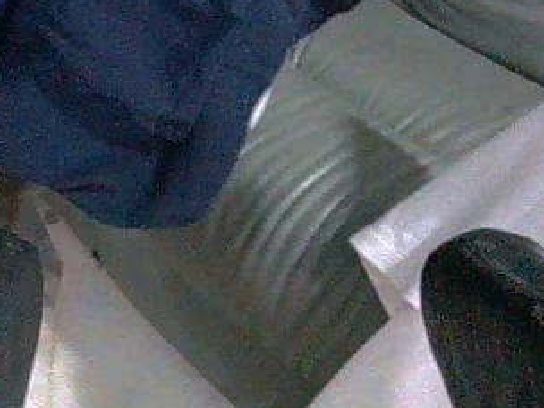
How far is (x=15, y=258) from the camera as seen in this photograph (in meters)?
0.090

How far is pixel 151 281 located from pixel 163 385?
16.5 cm

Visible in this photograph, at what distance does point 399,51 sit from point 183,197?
0.482 metres

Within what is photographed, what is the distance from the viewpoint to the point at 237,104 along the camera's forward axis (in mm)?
421

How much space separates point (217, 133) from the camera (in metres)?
0.424

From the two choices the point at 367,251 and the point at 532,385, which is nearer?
the point at 532,385

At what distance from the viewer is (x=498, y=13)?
90.1 cm

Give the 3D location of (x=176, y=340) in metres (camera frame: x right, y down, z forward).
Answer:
(-0.112, 0.160, 0.838)

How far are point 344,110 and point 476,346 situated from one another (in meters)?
0.626

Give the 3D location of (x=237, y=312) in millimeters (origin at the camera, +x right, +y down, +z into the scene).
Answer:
(-33, 100, 667)

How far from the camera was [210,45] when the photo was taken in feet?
1.296

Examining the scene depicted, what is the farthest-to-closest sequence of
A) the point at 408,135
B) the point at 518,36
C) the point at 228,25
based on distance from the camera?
1. the point at 518,36
2. the point at 408,135
3. the point at 228,25

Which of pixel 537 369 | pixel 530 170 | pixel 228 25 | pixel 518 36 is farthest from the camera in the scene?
pixel 518 36

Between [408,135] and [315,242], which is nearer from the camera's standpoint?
[315,242]

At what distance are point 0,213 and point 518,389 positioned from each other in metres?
1.016

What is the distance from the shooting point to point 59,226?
3.337ft

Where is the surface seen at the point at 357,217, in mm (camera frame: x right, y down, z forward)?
(66, 11, 591)

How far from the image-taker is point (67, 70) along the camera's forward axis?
39.6 cm

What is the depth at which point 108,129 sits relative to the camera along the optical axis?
0.422 m

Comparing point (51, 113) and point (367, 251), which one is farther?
point (367, 251)

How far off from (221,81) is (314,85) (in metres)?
0.334

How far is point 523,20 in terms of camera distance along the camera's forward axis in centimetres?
89.2

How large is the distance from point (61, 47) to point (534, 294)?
0.352m
